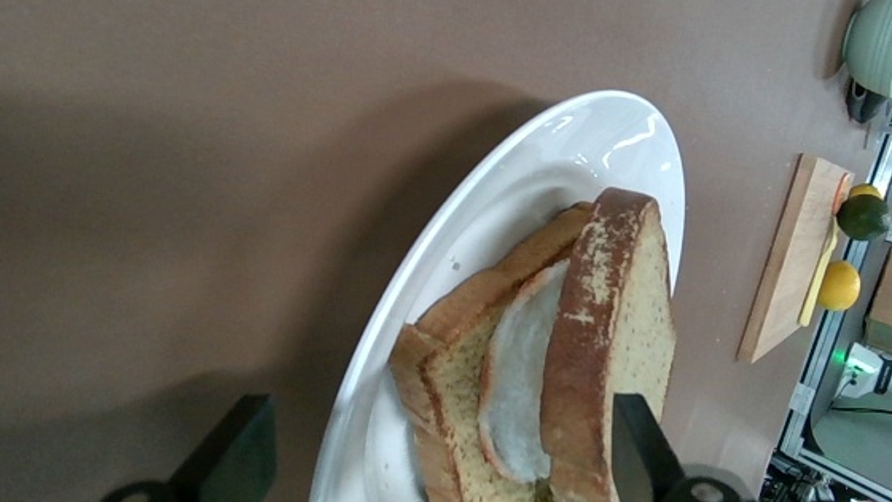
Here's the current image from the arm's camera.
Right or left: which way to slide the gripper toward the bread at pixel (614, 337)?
Right
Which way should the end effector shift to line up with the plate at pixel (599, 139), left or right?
Right
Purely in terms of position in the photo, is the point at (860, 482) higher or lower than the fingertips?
Lower
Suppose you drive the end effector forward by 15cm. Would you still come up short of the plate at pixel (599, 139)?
No
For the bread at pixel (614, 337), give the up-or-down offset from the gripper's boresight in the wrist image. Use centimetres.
1.4cm up
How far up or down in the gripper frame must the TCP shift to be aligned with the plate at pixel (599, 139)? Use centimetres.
7.0cm up
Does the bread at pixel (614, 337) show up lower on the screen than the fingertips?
No
